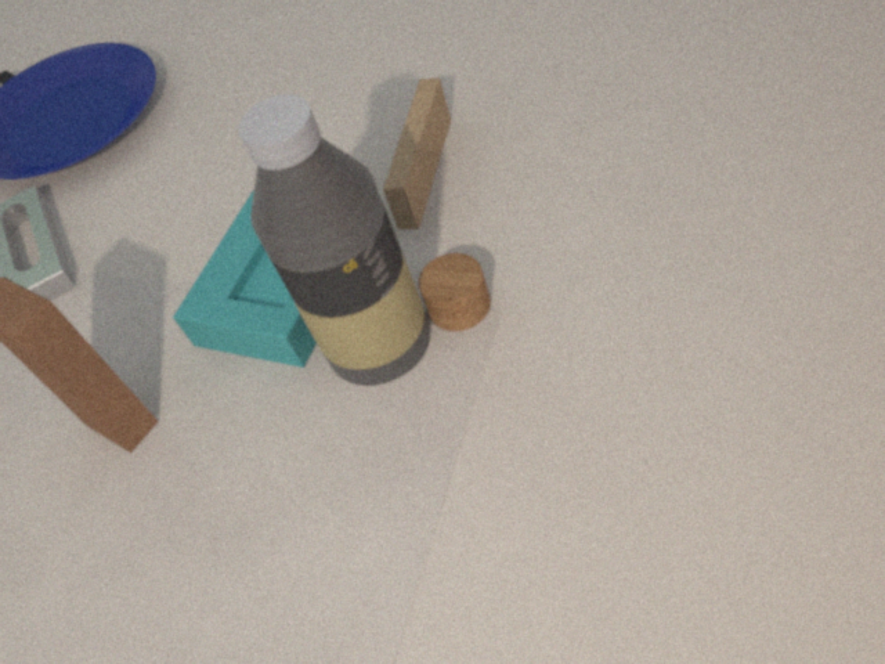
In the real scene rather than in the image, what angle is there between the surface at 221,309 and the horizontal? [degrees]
0
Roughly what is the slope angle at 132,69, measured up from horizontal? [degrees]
27
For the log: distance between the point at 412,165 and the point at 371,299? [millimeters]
122
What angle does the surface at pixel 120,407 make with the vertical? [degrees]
0
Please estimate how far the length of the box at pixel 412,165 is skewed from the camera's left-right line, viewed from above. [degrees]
78
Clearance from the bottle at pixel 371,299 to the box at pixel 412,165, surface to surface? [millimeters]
50
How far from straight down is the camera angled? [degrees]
39
